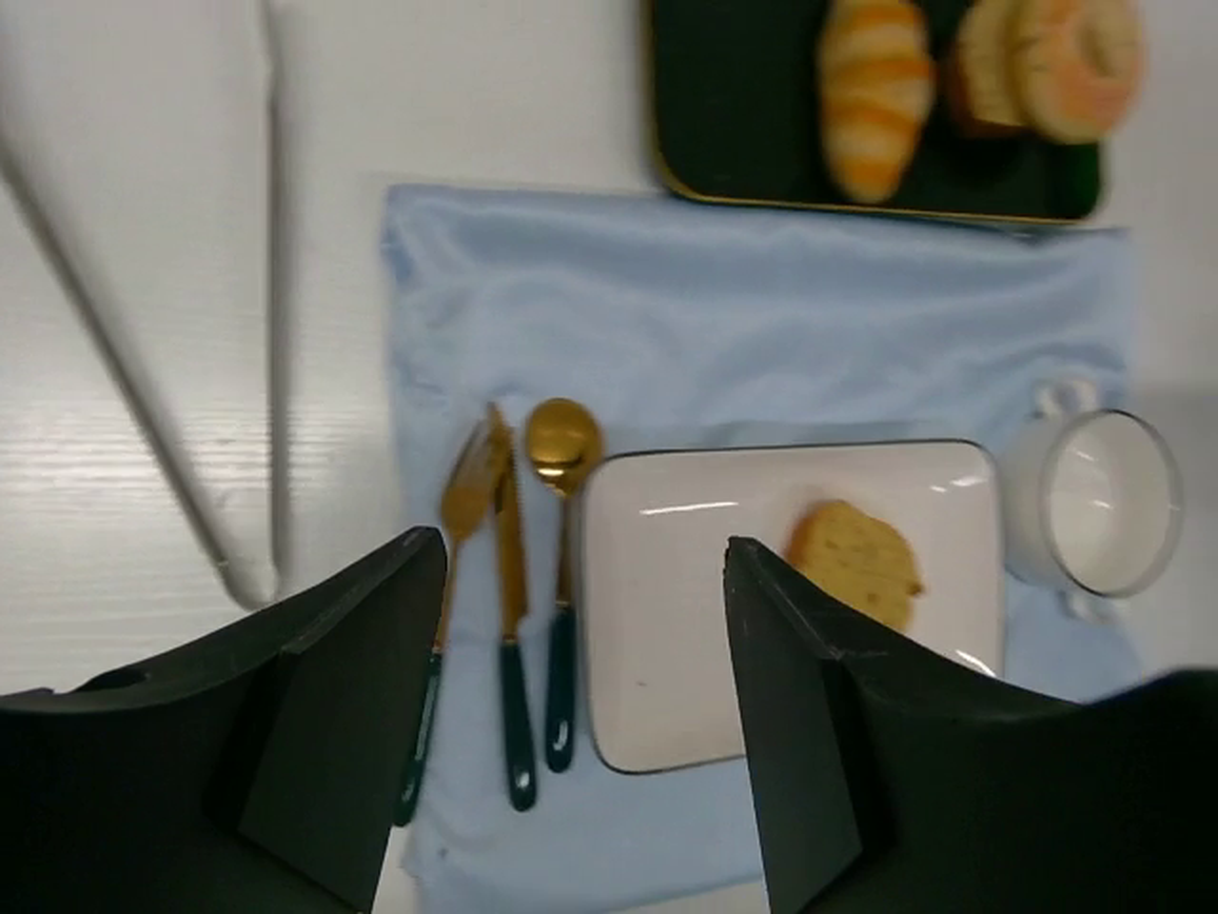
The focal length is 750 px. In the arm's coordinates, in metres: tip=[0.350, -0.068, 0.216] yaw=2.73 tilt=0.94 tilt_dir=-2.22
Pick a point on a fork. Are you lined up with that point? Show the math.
Fork: at (467, 496)
Going straight down, the gripper lands at: (459, 505)
Gap right in the picture: about 0.003 m
Gap up in the picture: about 0.005 m
Picture right, in the arm's axes = (cos(yaw), sin(yaw)) = (cos(2.73), sin(2.73)) = (-0.916, 0.400)
Picture up, in the arm's axes = (-sin(yaw), cos(yaw)) = (-0.400, -0.916)
Move = gap right * picture right + gap up * picture up = 0.003 * (-0.916, 0.400) + 0.005 * (-0.400, -0.916) = (-0.005, -0.003) m
New position = tip + move = (0.350, -0.068) + (-0.005, -0.003) = (0.345, -0.071) m
Distance to move = sqrt((-0.005)^2 + (-0.003)^2) = 0.006 m
Lined up (within 0.02 m)? 0.006 < 0.02, so yes
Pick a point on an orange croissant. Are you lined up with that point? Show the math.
Orange croissant: at (878, 71)
Going straight down, the gripper lands at: (459, 505)
Gap right in the picture: about 0.214 m
Gap up in the picture: about 0.231 m
Picture right, in the arm's axes = (cos(yaw), sin(yaw)) = (cos(2.73), sin(2.73)) = (-0.916, 0.400)
Picture up, in the arm's axes = (-sin(yaw), cos(yaw)) = (-0.400, -0.916)
Move = gap right * picture right + gap up * picture up = 0.214 * (-0.916, 0.400) + 0.231 * (-0.400, -0.916) = (-0.288, -0.126) m
New position = tip + move = (0.350, -0.068) + (-0.288, -0.126) = (0.062, -0.194) m
Distance to move = sqrt((-0.288)^2 + (-0.126)^2) = 0.314 m
Lined up (within 0.02 m)? 0.314 >= 0.02, so no
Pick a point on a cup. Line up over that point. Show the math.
Cup: at (1089, 476)
Going straight down, the gripper lands at: (459, 505)
Gap right in the picture: about 0.383 m
Gap up in the picture: about 0.018 m
Picture right, in the arm's axes = (cos(yaw), sin(yaw)) = (cos(2.73), sin(2.73)) = (-0.916, 0.400)
Picture up, in the arm's axes = (-sin(yaw), cos(yaw)) = (-0.400, -0.916)
Move = gap right * picture right + gap up * picture up = 0.383 * (-0.916, 0.400) + 0.018 * (-0.400, -0.916) = (-0.358, 0.137) m
New position = tip + move = (0.350, -0.068) + (-0.358, 0.137) = (-0.008, 0.069) m
Distance to move = sqrt((-0.358)^2 + 0.137^2) = 0.383 m
Lined up to begin with (within 0.02 m)? 0.383 >= 0.02, so no
